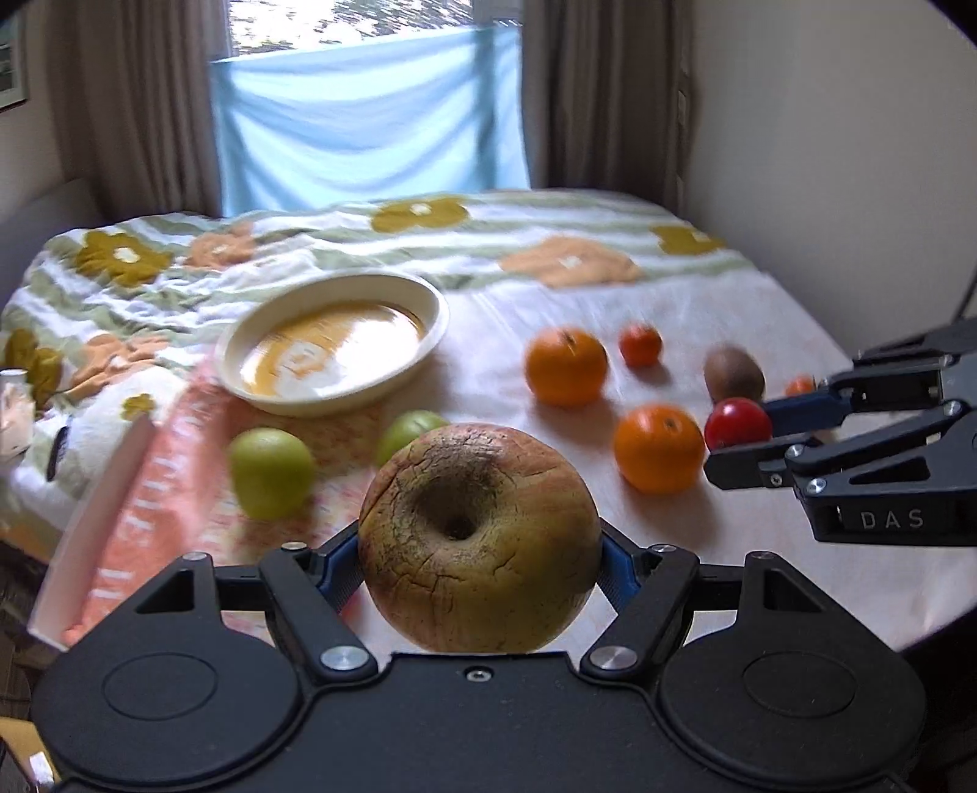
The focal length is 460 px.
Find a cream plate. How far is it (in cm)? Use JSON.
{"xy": [334, 342], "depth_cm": 38.4}
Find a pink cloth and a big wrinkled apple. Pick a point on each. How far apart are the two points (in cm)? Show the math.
Pink cloth: at (181, 505), depth: about 25.9 cm
Big wrinkled apple: at (480, 529), depth: about 11.0 cm
Offset in the image plane: about 20.5 cm
Depth offset = 25.9 - 11.0 = 14.9 cm
Distance = sqrt(offset in the image plane^2 + depth offset^2) = sqrt(20.5^2 + 14.9^2) = 25.3 cm
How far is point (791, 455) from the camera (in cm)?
13.2
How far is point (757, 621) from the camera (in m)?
0.064
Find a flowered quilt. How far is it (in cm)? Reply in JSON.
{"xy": [130, 301], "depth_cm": 85.4}
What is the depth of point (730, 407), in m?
0.174
